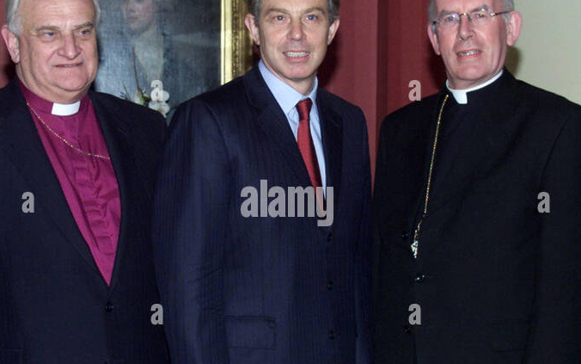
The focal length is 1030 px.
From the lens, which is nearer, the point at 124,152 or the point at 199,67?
the point at 124,152

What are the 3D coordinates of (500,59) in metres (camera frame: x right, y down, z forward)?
(0.54, -0.31, 2.67)

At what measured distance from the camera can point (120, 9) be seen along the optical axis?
16.0ft

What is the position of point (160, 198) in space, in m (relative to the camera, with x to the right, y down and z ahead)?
(-0.31, 0.04, 2.44)

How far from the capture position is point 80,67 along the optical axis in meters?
2.57

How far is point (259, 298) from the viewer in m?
2.39

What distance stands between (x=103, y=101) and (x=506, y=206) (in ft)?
3.57

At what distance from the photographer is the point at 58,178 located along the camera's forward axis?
2499 mm

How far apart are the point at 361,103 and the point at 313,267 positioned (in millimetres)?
2640

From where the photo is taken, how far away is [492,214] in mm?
2503

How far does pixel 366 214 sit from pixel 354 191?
113 mm

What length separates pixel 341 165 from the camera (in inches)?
103

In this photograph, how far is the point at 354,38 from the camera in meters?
5.01

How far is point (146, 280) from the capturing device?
2.54 meters

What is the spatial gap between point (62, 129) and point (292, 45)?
0.62m

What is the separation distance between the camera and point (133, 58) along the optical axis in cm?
489

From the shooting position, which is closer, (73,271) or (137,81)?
(73,271)

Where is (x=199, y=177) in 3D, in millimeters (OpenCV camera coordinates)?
(-211, -10, 2393)

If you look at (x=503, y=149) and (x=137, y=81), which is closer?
(x=503, y=149)

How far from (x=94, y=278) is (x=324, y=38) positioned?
2.69 ft

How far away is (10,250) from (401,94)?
117 inches
